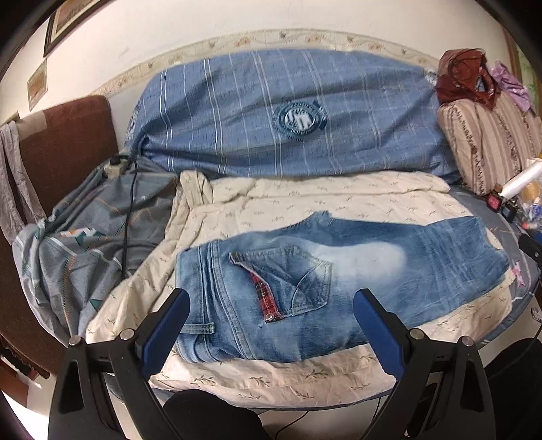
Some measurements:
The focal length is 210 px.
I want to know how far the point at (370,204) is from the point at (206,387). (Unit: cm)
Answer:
My estimate is 45.8cm.
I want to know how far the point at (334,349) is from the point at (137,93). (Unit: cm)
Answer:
My estimate is 114.9cm.
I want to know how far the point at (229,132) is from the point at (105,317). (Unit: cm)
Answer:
My estimate is 53.5cm.
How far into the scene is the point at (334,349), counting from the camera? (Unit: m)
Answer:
Roughly 0.191m from the viewpoint.
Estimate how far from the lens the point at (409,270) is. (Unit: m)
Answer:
It's about 0.268m away.
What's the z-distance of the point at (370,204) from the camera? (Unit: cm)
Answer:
Depth: 42.7cm.
